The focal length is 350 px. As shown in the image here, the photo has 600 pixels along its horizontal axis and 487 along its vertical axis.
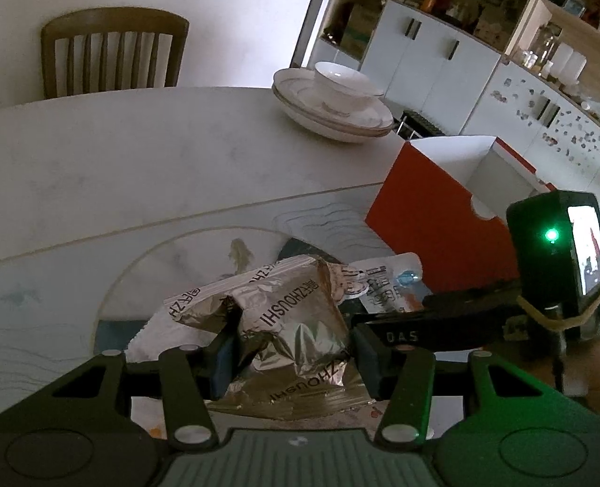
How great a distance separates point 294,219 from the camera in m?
0.361

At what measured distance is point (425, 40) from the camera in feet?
6.464

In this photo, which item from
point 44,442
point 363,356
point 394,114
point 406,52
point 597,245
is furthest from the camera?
point 394,114

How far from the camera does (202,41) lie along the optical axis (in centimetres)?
103.7

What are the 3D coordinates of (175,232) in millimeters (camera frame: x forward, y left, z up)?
(301, 111, 10)

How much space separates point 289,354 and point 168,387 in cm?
5.9

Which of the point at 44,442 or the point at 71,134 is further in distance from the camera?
the point at 71,134

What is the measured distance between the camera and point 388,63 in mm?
2265

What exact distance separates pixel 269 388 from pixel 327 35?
314.9 cm

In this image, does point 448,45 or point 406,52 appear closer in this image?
point 448,45

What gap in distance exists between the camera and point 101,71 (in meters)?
0.877

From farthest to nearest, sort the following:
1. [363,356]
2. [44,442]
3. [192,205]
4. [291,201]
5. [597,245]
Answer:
[291,201] > [192,205] > [597,245] > [363,356] > [44,442]

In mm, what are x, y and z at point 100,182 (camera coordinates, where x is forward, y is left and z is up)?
(314, 202, 62)

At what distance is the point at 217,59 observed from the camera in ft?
3.686

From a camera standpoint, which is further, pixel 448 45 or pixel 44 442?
pixel 448 45

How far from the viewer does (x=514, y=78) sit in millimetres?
1579

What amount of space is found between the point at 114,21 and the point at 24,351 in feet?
3.255

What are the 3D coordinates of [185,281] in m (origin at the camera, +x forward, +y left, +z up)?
(0.269, 0.091, -0.030)

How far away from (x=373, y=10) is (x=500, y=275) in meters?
2.724

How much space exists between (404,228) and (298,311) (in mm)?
232

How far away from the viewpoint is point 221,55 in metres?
1.118

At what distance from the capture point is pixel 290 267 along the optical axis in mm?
149

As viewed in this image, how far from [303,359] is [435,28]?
2453 mm
